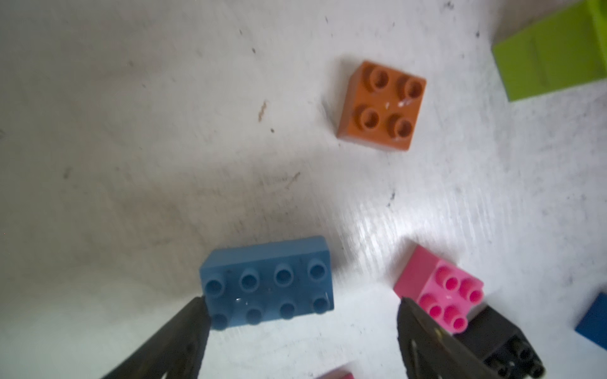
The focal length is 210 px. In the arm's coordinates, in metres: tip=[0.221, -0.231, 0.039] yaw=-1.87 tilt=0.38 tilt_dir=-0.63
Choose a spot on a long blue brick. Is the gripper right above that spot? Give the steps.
Long blue brick: pixel (267, 281)
Going straight down, the gripper lands at: (300, 298)
Gap right in the image ≈ -0.015 m
Gap up in the image ≈ 0.009 m
Image right, in the arm's axes = (cos(yaw), sin(yaw)) = (cos(-1.87), sin(-1.87)) = (-0.295, -0.956)
Image up, in the arm's axes = (-sin(yaw), cos(yaw)) = (0.956, -0.295)
Move = gap right · image right + gap up · image up = -0.015 · (-0.295, -0.956) + 0.009 · (0.956, -0.295) = (0.013, 0.012) m
New position = tip + move = (0.221, -0.231) + (0.013, 0.012) = (0.234, -0.219) m
Length of the move = √(0.013² + 0.012²) = 0.018 m
Lined up (within 0.02 m)? 0.018 < 0.02, so yes
